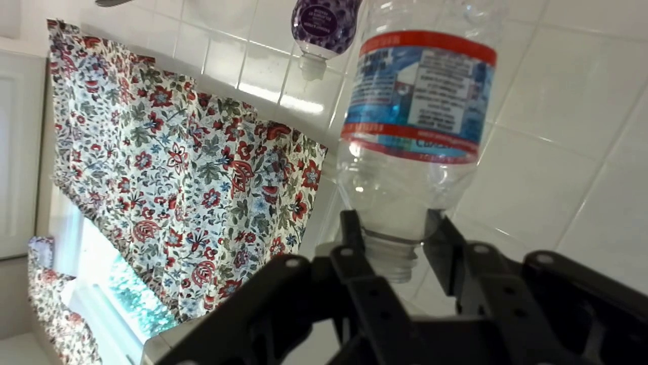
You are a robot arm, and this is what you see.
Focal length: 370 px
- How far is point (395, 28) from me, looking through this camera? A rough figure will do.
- From the viewpoint of this photo, point (395, 28) is 14 centimeters away.
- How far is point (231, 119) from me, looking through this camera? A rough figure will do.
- From the viewpoint of this photo, point (231, 119) is 61 centimeters away.
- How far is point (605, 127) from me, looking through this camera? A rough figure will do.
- From the viewpoint of this photo, point (605, 127) is 36 centimeters away.
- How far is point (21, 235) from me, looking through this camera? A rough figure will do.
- From the viewpoint of this photo, point (21, 235) is 124 centimeters away.
